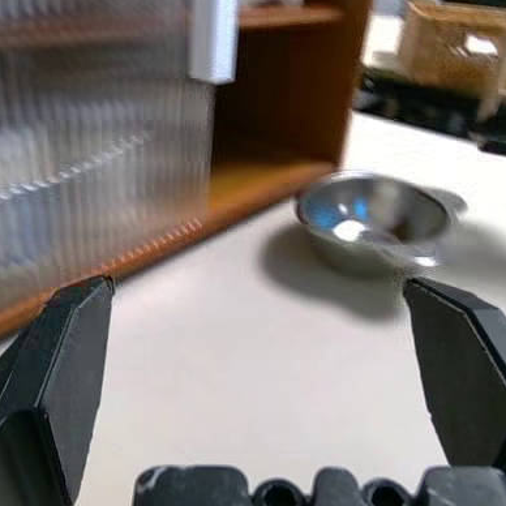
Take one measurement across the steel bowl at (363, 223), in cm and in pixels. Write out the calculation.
Actual span ≈ 11.0 cm
Endpoints: (296, 208), (442, 242)
Span in pixels = √((442 - 296)² + (242 - 208)²) = 150 px
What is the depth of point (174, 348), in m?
0.294
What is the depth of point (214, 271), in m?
0.372
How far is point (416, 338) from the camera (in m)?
0.108
